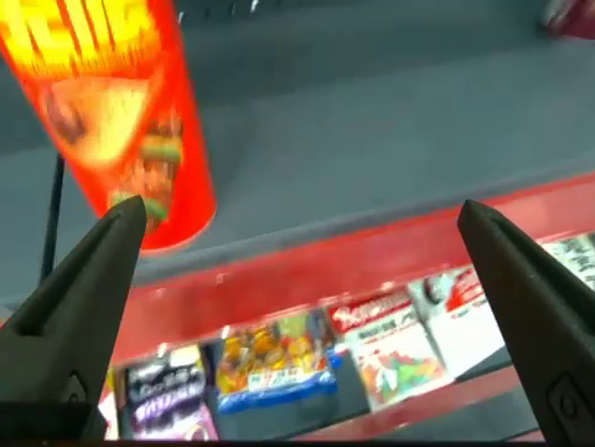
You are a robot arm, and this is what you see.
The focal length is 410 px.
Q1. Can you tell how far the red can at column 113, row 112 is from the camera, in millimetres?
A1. 155

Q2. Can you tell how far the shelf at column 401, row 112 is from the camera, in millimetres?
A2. 298

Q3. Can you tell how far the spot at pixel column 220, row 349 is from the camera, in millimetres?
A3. 567

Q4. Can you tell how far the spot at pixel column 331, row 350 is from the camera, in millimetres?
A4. 582

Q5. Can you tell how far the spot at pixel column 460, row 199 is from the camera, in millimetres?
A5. 243

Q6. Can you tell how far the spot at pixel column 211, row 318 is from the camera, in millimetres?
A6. 216

